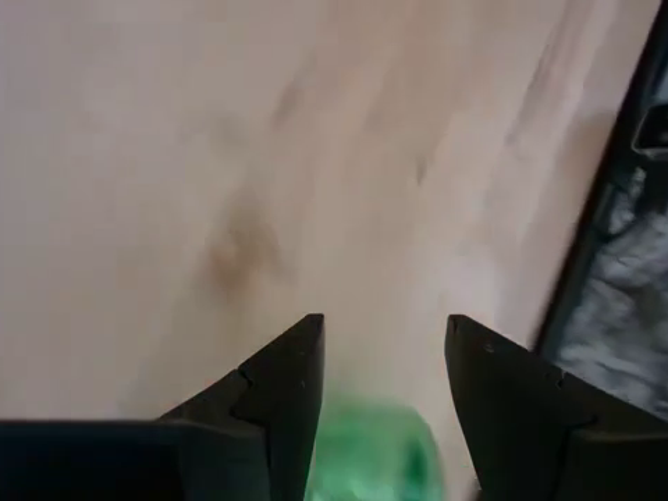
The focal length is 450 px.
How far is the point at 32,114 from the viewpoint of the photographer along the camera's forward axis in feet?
0.611

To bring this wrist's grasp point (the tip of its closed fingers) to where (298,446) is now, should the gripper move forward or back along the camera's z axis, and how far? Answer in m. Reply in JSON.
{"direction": "back", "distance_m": 0.030}

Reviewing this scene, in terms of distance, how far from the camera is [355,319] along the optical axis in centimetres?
26.0

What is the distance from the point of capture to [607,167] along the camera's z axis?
350 mm

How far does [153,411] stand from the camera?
0.701ft

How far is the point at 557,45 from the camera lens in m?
0.317

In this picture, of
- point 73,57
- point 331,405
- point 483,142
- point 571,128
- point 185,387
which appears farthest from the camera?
point 571,128

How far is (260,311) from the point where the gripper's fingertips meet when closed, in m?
0.135

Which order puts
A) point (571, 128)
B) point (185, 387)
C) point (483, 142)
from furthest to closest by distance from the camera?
1. point (571, 128)
2. point (483, 142)
3. point (185, 387)

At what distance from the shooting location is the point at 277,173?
234 mm

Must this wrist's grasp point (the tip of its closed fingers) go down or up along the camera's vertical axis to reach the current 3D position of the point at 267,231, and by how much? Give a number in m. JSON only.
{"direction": "up", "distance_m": 0.030}

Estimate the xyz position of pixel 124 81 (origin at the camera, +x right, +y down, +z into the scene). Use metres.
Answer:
(-0.093, -0.075, 0.200)

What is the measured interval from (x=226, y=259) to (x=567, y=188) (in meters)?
0.257

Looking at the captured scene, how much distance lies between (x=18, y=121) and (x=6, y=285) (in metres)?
0.067

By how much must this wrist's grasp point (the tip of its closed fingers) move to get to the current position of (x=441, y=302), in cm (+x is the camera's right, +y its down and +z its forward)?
(5.7, 1.3, 17.8)

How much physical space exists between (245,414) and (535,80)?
324mm

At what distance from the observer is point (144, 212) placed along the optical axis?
0.207m

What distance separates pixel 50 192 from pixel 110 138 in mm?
34

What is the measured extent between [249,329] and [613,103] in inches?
12.91

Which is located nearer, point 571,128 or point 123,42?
point 123,42

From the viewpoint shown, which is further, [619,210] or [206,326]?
[619,210]

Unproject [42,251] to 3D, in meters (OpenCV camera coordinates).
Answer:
(-0.123, 0.000, 0.191)

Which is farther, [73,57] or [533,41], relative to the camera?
[533,41]

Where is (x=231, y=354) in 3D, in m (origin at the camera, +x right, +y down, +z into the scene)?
(-0.052, 0.053, 0.229)

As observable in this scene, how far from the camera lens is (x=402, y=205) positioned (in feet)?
0.882

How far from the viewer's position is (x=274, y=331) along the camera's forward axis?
0.782ft

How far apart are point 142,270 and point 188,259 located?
21 millimetres
